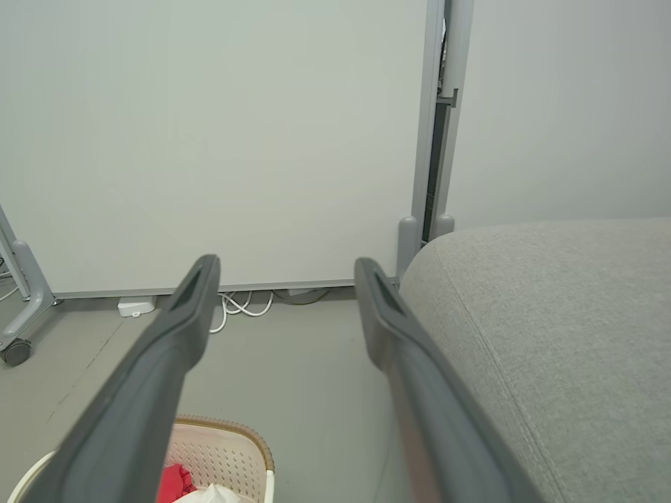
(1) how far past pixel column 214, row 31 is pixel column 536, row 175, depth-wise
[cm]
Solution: 18.0cm.
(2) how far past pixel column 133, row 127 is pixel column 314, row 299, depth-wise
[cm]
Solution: 27.1cm.
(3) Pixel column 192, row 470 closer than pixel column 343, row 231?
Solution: Yes.
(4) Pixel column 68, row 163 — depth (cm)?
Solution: 67.6cm.
